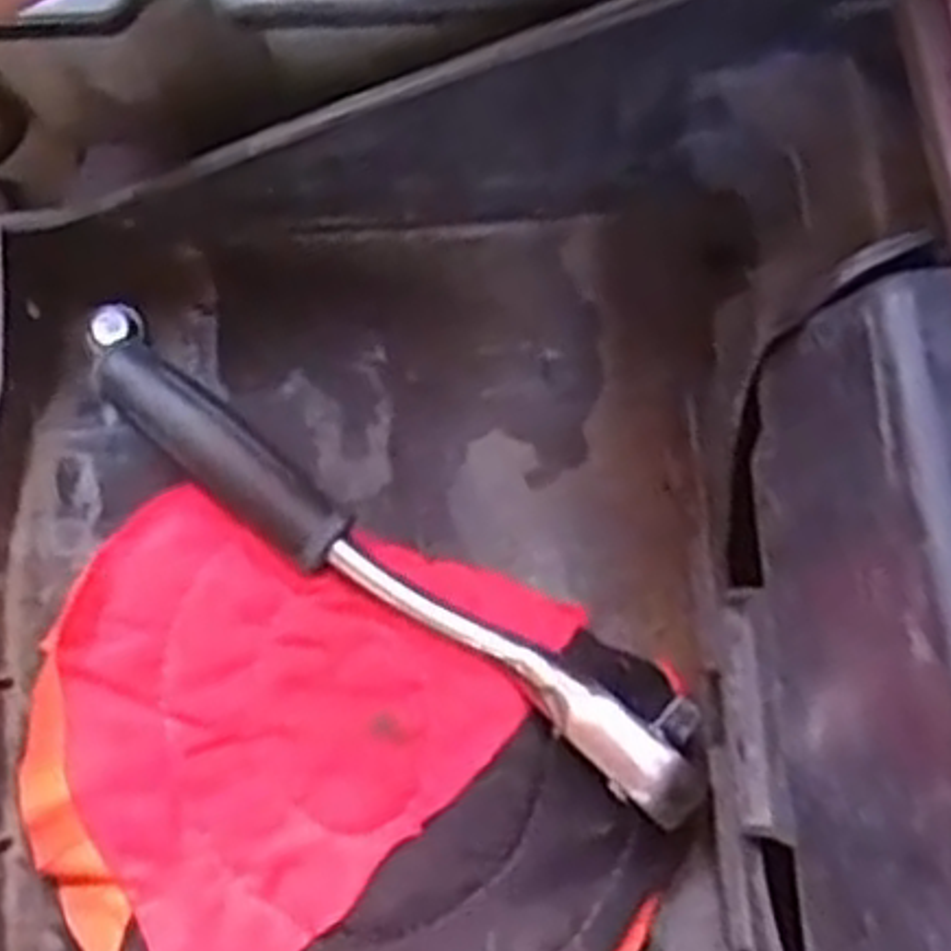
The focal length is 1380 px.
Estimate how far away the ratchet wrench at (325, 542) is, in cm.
38.9
